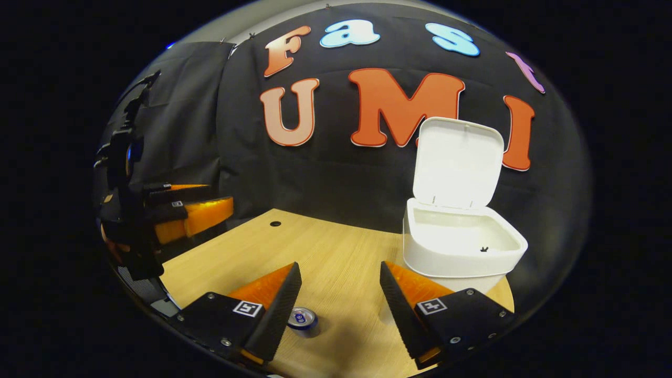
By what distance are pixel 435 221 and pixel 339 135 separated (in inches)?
16.65

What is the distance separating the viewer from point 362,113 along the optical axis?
477mm

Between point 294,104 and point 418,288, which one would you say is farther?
point 294,104

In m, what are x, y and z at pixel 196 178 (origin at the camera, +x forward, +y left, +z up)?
(0.552, 0.630, 0.075)

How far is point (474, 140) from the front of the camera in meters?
0.25

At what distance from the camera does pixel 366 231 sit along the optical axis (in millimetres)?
661

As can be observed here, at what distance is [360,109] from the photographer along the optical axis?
0.47m

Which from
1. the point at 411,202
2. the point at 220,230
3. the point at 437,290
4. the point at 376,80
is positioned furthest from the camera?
the point at 220,230

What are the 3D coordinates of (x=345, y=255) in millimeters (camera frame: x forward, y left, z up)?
(515, -28, -231)

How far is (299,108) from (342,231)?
1.862 feet

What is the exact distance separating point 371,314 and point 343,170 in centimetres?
52.0

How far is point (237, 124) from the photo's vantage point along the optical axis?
0.56 meters

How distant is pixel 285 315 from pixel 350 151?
0.55 metres

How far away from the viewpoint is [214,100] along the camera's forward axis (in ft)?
1.53

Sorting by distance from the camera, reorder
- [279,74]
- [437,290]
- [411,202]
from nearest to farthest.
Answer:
[437,290]
[411,202]
[279,74]

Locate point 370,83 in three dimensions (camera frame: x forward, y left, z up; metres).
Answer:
(0.418, -0.106, 0.394)

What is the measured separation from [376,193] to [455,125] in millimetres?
387

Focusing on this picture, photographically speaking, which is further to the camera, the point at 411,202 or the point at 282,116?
the point at 282,116

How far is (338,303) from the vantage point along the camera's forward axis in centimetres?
32.7

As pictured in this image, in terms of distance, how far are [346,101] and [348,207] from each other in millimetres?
447

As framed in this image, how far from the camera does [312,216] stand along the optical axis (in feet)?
2.50

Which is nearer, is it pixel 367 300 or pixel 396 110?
pixel 367 300

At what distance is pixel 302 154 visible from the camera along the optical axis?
2.072 feet
